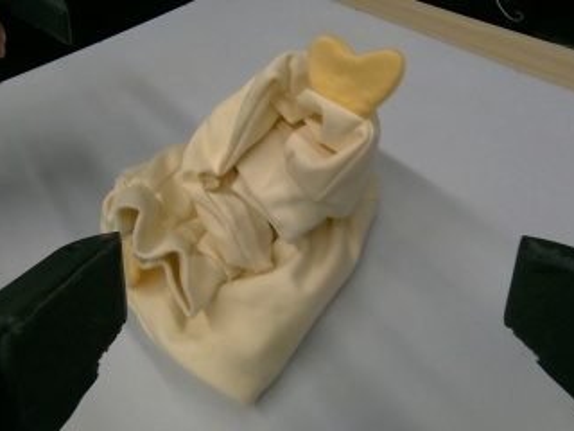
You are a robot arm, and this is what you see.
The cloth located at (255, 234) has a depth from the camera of 207 mm.
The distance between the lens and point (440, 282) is 228 mm.
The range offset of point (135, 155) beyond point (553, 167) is 59 mm.
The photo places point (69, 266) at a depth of 69 mm.
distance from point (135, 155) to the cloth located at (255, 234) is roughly 178 mm
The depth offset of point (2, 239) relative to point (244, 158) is 81 mm.
